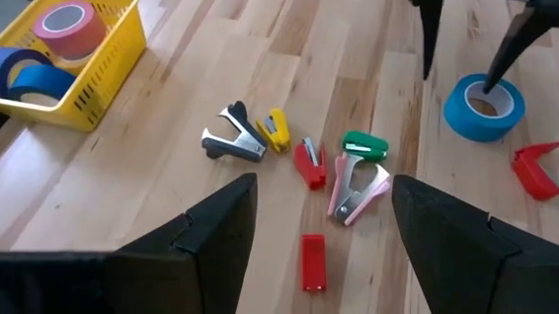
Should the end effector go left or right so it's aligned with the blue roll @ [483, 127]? Looks like right.
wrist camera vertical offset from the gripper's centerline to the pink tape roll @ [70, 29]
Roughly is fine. Should be 0.05m up.
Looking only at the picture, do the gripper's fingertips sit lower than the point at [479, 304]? No.
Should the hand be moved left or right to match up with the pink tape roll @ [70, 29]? Confirmed: left.
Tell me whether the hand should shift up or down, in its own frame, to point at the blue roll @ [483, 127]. It's down in the gripper's frame.
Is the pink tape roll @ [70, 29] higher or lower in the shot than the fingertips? In the shot, the pink tape roll @ [70, 29] appears higher than the fingertips.
